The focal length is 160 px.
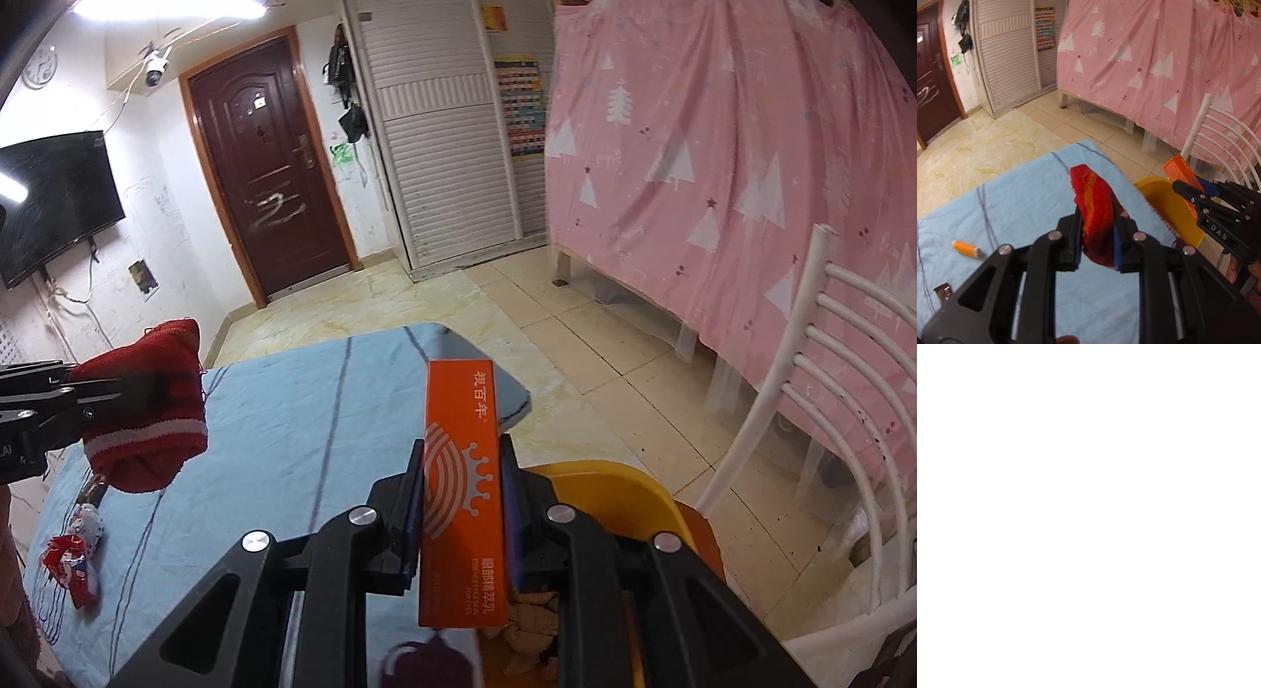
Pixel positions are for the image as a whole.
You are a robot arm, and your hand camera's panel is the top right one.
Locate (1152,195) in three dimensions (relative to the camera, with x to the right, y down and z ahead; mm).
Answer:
(187, 70, 456)

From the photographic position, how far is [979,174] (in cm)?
122.7

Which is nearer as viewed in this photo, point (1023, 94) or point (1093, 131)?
point (1093, 131)

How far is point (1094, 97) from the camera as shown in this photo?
1432 millimetres

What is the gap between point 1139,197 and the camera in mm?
255

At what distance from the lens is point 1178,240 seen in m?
0.205

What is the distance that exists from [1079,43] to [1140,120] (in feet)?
3.055

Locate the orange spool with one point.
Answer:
[964, 246]

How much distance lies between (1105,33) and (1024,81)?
1260 mm

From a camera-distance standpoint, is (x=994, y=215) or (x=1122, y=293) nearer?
(x=1122, y=293)

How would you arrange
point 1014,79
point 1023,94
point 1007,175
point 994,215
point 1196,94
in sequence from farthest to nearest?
point 1023,94
point 1014,79
point 1196,94
point 1007,175
point 994,215

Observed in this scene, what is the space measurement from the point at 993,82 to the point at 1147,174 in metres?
1.921

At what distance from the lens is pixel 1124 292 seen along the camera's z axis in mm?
163

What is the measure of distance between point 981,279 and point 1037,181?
0.758ft

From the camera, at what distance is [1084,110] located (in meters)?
1.759

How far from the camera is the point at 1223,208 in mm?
123

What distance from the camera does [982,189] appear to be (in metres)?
0.256

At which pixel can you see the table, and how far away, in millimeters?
(1030, 190), 260 millimeters

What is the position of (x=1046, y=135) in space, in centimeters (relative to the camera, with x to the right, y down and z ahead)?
(-42.1, -35.4, 153.7)

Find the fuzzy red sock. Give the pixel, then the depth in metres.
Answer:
[1098,208], 0.096 metres
